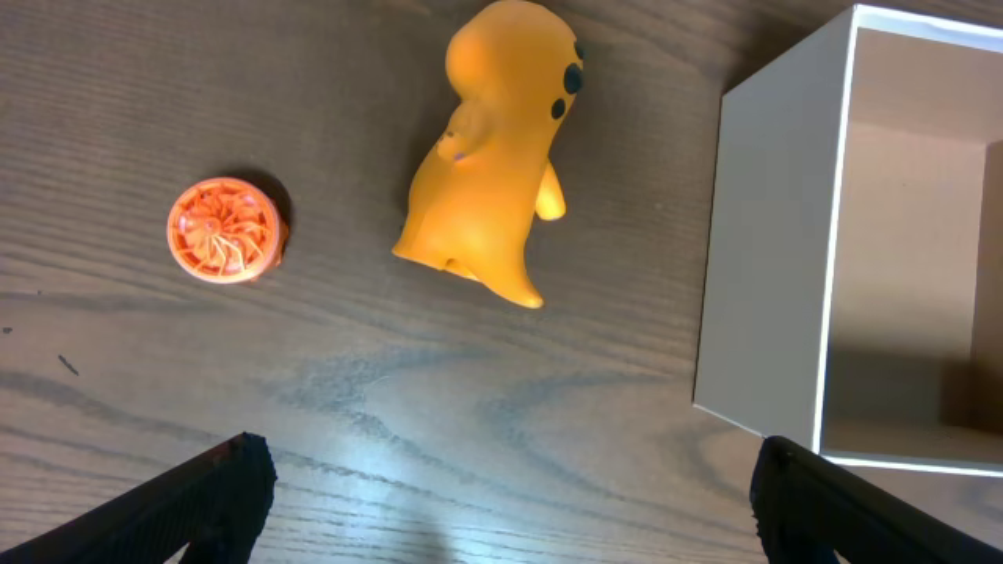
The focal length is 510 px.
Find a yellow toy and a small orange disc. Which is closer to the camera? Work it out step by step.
Yellow toy: pixel (486, 179), depth ≈ 22.0 cm
Small orange disc: pixel (228, 232), depth ≈ 24.6 cm
Comparison: 22.0 < 24.6
Closer: yellow toy
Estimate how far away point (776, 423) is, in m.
0.224
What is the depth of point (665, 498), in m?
0.298
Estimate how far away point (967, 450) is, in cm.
24.3
